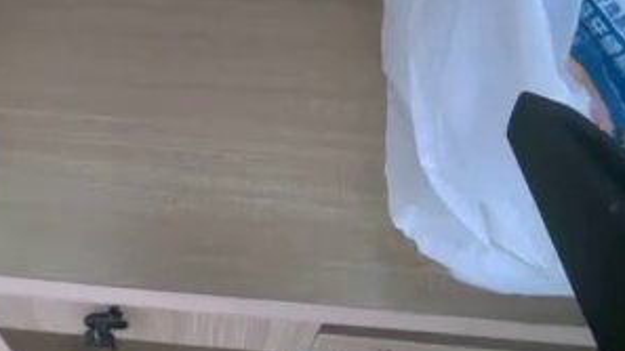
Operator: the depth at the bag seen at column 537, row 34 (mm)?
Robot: 360
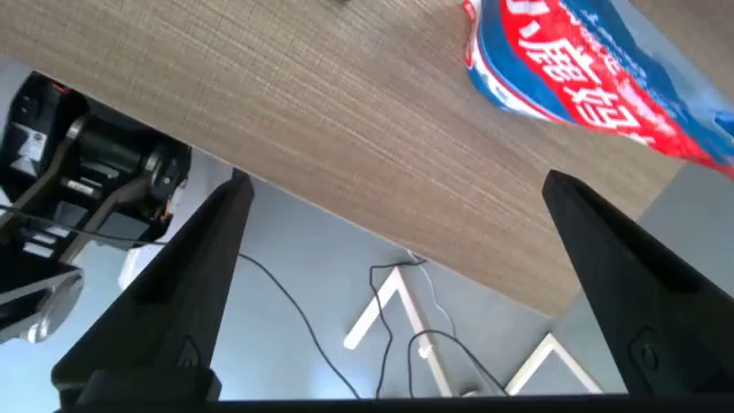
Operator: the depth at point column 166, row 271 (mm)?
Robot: 85
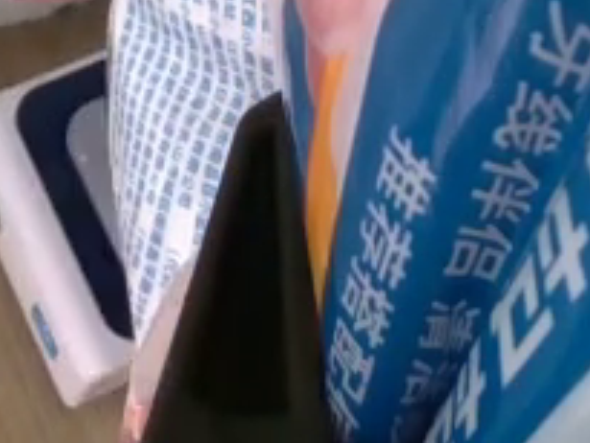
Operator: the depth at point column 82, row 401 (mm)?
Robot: 281
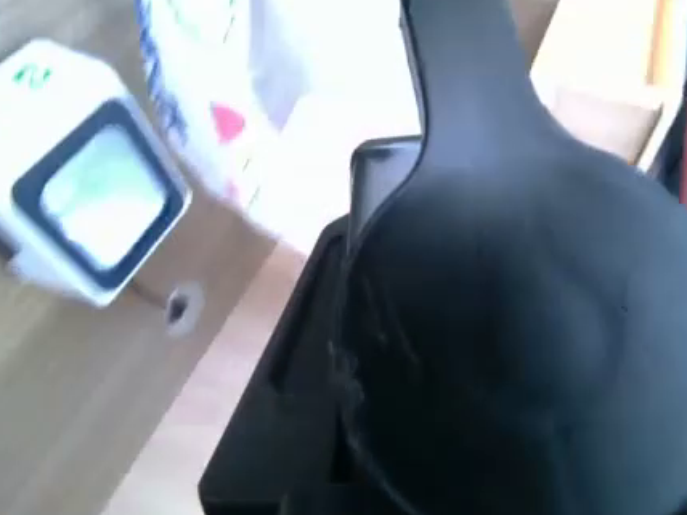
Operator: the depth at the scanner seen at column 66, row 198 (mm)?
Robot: 276
